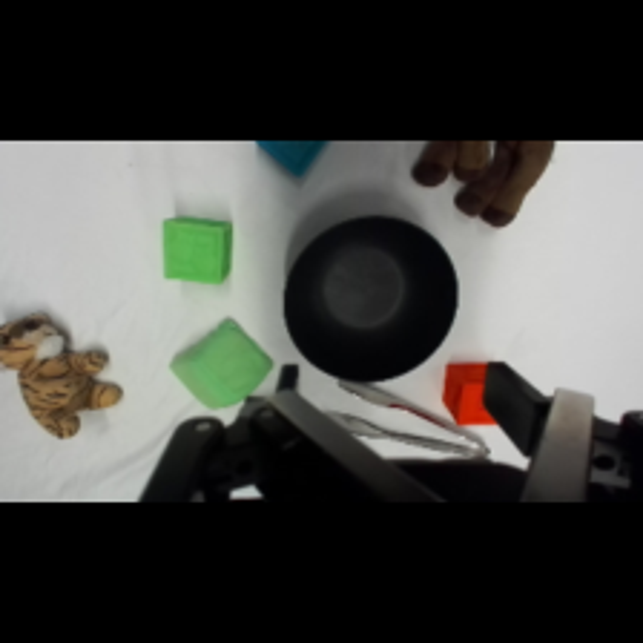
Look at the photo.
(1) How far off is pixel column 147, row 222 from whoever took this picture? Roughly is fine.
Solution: It's about 37 centimeters away.
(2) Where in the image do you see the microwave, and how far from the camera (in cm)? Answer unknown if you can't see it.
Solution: unknown
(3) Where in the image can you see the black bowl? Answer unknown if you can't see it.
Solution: column 371, row 297
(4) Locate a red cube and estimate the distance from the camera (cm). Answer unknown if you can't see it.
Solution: column 466, row 391, 39 centimeters
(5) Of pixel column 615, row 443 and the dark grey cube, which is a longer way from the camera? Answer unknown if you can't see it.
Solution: unknown
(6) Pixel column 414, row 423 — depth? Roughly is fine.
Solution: The depth is 47 centimeters.
